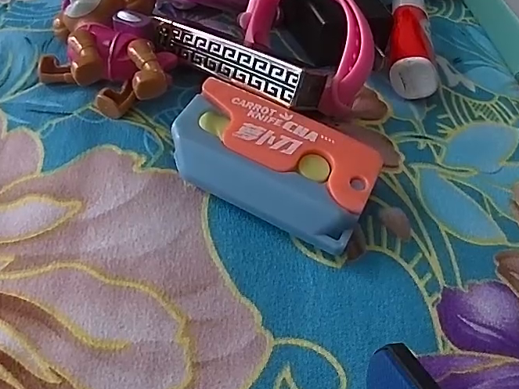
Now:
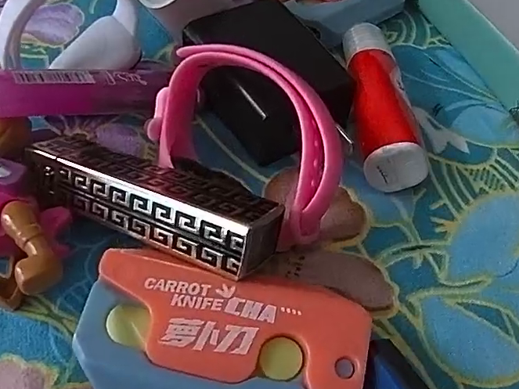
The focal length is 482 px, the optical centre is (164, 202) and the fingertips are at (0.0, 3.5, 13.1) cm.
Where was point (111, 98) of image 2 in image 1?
out of view
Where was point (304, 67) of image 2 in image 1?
out of view
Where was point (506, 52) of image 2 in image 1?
out of view
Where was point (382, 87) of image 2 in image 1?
[413, 27]
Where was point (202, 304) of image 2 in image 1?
[267, 120]
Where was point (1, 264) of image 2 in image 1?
[115, 86]
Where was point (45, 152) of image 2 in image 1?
[163, 18]
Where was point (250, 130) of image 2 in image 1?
[311, 40]
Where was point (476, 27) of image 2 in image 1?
[500, 13]
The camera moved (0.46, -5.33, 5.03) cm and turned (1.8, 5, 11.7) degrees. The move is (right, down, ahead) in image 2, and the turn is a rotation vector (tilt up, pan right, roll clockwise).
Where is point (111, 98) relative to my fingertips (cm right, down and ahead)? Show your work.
Match in image 1: out of view, so can't triangulate
Depth by eye ≈ 15.2 cm
Right of the camera = (x − centre x) × depth / focal length = (111 − 164) × 15.2 / 482 = -1.7 cm
Down from the camera = (y − centre y) × depth / focal length = (98 − 202) × 15.2 / 482 = -3.3 cm
Offset = (right, down, depth) − fingertips = (-1.7, -3.3, 15.2) − (0.0, 3.5, 13.1) = (-1.7, -6.8, 2.1) cm
Would closing now pinch that exact spot? no
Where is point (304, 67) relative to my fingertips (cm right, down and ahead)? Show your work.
Match in image 1: out of view, so can't triangulate
Depth by eye ≈ 14.6 cm
Right of the camera ≈ 4.5 cm
Down from the camera ≈ -4.4 cm
Offset = (right, down, depth) − fingertips = (4.5, -4.4, 14.6) − (0.0, 3.5, 13.1) = (4.5, -7.9, 1.5) cm
Would closing now pinch that exact spot? no
